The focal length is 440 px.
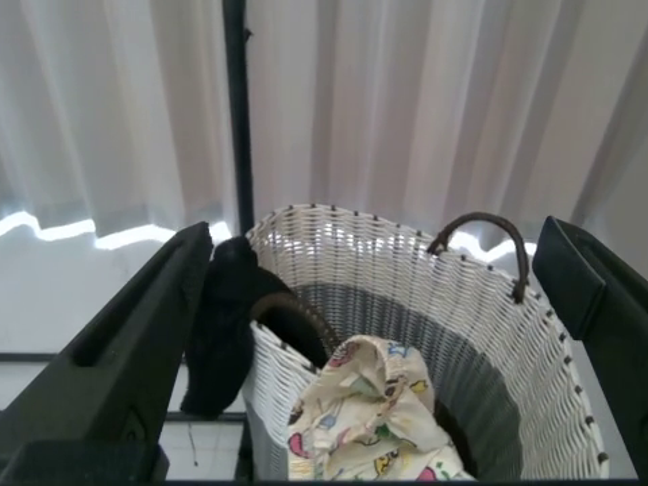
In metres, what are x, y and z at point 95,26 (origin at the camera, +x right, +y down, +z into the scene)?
(-0.504, -0.478, 0.972)

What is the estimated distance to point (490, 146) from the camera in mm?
1085

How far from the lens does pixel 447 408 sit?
715 mm

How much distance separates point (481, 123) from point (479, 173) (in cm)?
14.4

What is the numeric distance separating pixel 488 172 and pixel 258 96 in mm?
611

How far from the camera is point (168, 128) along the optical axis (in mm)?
1077

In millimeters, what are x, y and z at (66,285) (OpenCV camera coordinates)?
(-650, 107, 1122)

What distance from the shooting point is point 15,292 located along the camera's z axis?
109.5 centimetres

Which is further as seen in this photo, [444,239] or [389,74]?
[389,74]

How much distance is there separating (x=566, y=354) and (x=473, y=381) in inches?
9.01

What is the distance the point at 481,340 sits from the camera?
0.626 meters

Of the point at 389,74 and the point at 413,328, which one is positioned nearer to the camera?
the point at 413,328

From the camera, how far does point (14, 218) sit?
122.4 cm

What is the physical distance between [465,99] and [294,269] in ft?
1.986

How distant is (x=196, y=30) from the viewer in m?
0.965

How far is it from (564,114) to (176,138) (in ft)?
3.135

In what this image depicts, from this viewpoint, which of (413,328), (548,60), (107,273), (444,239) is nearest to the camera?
(444,239)

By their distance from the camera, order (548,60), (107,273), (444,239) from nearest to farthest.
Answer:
(444,239) → (548,60) → (107,273)

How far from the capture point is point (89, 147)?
3.681ft

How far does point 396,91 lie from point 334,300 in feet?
1.755

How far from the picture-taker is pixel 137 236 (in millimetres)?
1255

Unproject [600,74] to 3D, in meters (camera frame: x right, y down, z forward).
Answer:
(0.637, -0.388, 0.974)
